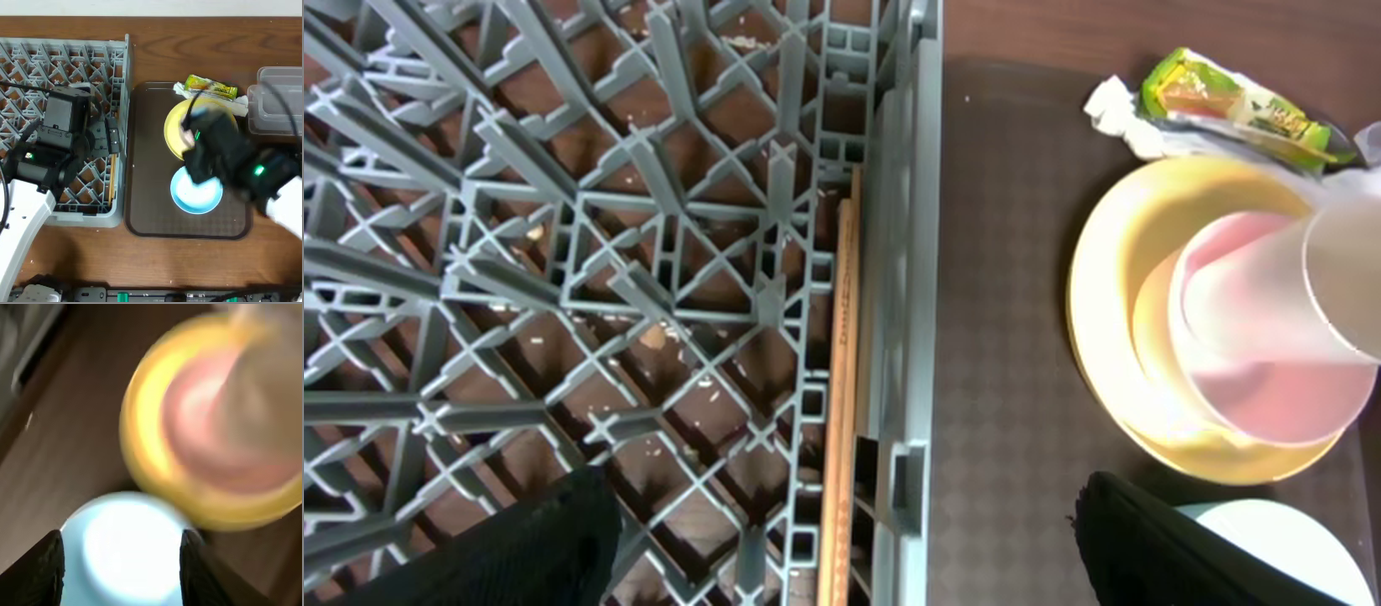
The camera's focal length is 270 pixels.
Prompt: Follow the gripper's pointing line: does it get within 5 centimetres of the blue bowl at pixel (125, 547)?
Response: No

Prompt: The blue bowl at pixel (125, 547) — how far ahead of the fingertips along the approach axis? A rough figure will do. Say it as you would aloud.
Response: Eleven centimetres

